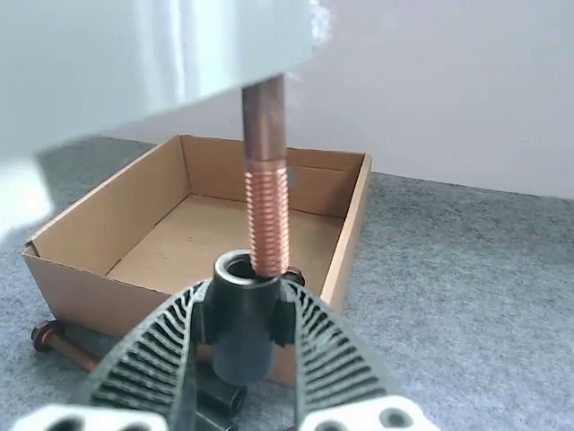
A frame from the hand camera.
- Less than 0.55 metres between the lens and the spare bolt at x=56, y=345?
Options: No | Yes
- Yes
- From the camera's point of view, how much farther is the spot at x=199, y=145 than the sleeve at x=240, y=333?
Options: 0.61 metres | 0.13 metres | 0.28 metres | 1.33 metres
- 0.28 metres
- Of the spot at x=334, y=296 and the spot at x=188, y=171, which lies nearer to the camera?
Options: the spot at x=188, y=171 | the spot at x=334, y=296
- the spot at x=334, y=296
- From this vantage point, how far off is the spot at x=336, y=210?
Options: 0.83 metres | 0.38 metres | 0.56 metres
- 0.38 metres
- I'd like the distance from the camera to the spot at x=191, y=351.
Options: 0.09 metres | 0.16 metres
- 0.09 metres
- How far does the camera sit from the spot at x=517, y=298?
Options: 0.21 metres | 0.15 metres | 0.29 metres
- 0.29 metres
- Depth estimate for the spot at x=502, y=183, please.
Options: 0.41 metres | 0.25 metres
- 0.41 metres
